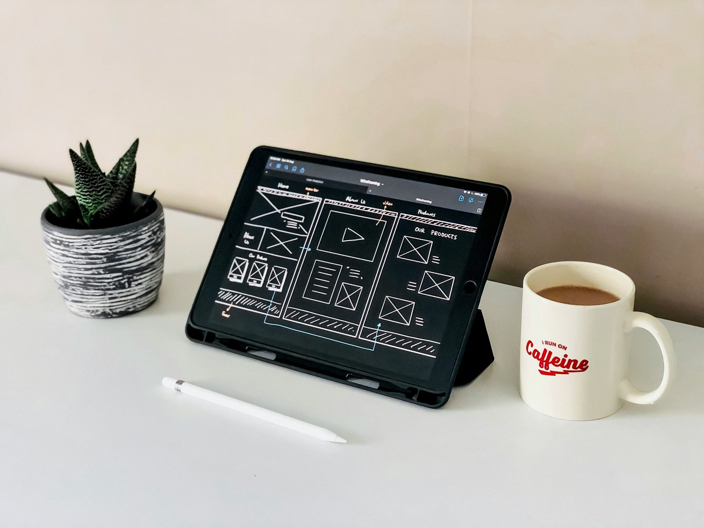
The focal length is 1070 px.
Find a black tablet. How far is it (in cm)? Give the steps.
Pixel: (350, 270)
Endpoints: (209, 267), (488, 273)
Span in the image = sqrt((488 - 209)^2 + (273 - 267)^2) = 279 px
Real span ≈ 22.2 cm
Depth = focal length * real span / span in the image = 1070 * 22.2 / 279 = 85.1 cm
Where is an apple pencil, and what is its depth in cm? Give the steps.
Pixel: (251, 410)
Endpoints: (161, 380), (346, 442)
Span in the image = sqrt((346 - 161)^2 + (442 - 380)^2) = 195 px
Real span ≈ 14.4 cm
Depth = focal length * real span / span in the image = 1070 * 14.4 / 195 = 79.0 cm
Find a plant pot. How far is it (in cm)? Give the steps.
Pixel: (108, 263)
Endpoints: (51, 269), (163, 259)
Span in the image = sqrt((163 - 51)^2 + (269 - 259)^2) = 112 px
Real span ≈ 9.4 cm
Depth = focal length * real span / span in the image = 1070 * 9.4 / 112 = 89.8 cm
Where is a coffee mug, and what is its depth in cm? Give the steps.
Pixel: (582, 343)
Endpoints: (566, 262), (596, 418)
Span in the image = sqrt((596 - 566)^2 + (418 - 262)^2) = 159 px
Real span ≈ 11.2 cm
Depth = focal length * real span / span in the image = 1070 * 11.2 / 159 = 75.4 cm
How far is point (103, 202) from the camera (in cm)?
89.0
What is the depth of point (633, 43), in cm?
82.1
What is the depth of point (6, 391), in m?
0.821
